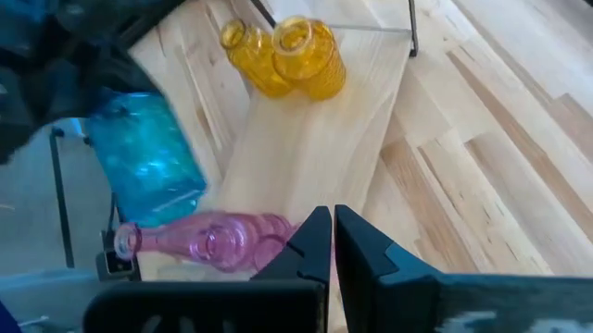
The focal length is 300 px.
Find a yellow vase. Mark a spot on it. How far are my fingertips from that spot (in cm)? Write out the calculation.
Where the fingertips would meet: pixel (331, 217), depth ≈ 10.9 cm
Yellow vase: pixel (246, 42), depth ≈ 31.8 cm
Ahead = object depth − fingertip depth = 31.8 − 10.9 = 20.9 cm
Right of the fingertips ≈ -7.1 cm
Down from the fingertips ≈ -15.0 cm
Total distance = √(ahead² + right² + down²) = √(20.9² + (-7.1)² + (-15.0)²) = 26.7 cm
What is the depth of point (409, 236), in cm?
35.9
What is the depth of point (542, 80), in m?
0.33
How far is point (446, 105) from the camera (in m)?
0.37
